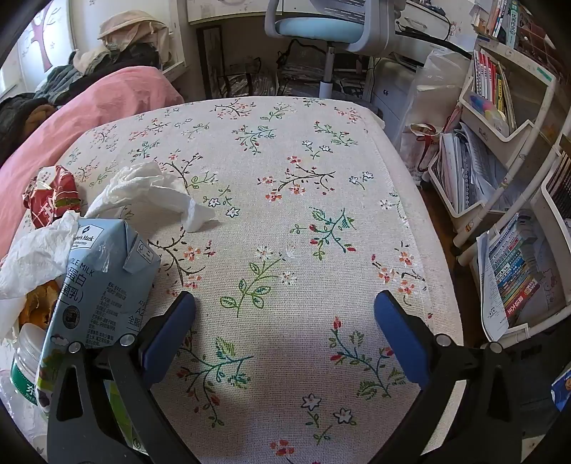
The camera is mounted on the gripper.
Compared with the surface at (156, 140), is the surface at (434, 82) closer to the camera? no
the surface at (322, 82) vs the surface at (267, 46), which is further away the surface at (267, 46)
The surface at (329, 164) or the surface at (244, 406): which one is nearer the camera? the surface at (244, 406)
How far from the camera would you say the surface at (372, 150) is? 0.192 meters
How far would I have to move to get from the surface at (434, 82) to the surface at (372, 150) in a straight line? 0.606 meters
What's the 3D distance the surface at (267, 46) to the surface at (329, 164)? 1.443 meters
